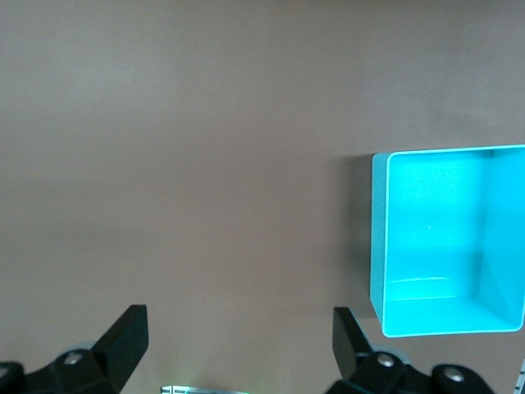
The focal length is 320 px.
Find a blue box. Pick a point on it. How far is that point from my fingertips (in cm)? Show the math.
Where the fingertips would meet: at (243, 313), depth: about 16.4 cm
Blue box: at (447, 275), depth: about 63.1 cm
Ahead = object depth - fingertip depth = 63.1 - 16.4 = 46.7 cm
Right of the fingertips: about 37.8 cm
Down from the fingertips: about 9.5 cm
Distance = sqrt(ahead^2 + right^2 + down^2) = sqrt(46.7^2 + 37.8^2 + 9.5^2) = 60.8 cm
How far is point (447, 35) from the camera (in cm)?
53.2
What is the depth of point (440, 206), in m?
0.599
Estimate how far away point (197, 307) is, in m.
0.652
